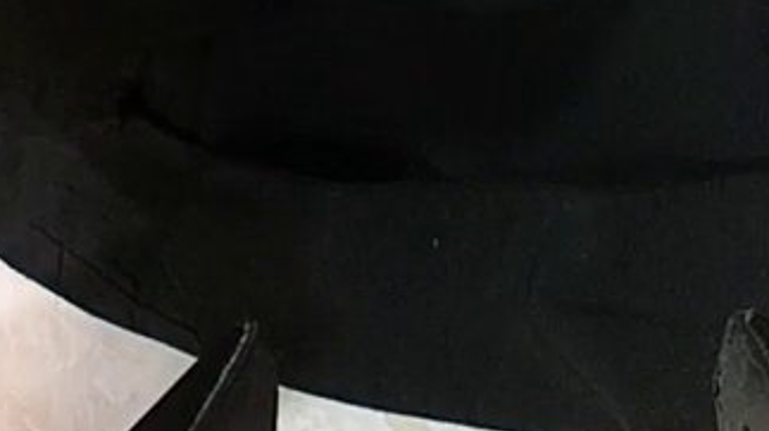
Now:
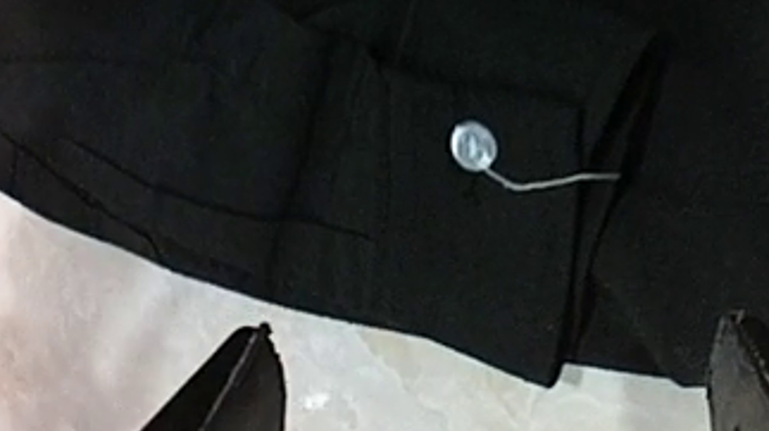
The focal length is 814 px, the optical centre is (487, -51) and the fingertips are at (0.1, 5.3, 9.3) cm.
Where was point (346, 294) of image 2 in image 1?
[380, 386]
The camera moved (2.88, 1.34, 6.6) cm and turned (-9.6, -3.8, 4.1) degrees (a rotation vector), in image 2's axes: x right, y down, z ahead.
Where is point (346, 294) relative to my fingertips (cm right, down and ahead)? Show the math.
Same point in image 1: (380, 386)
Lens distortion: significant, but it mostly cancels in the depth
Corrected for the turn = (380, 386) rotated by (9.6, 3.8, -4.1) degrees = (465, 226)
Disparity in x = 465 - 346 = 119 px
Pixels from centre = 465 - 487 = -22 px
Depth = (focal length × move right - pixels from centre × move ahead) / disparity = (814 × 2.88 - (-22) × 6.6) / 119 = (2344.32 - (-145.2)) / 119 = 2489.52 / 119 = 20.9 cm
Right of the camera ≈ -3.9 cm
Down from the camera ≈ 9.5 cm
From the fingertips = (right, down, depth) - fingertips = (-3.9, 9.5, 20.9) - (0.1, 5.3, 9.3) = (-4.0, 4.2, 11.6) cm
Between the fingers? no
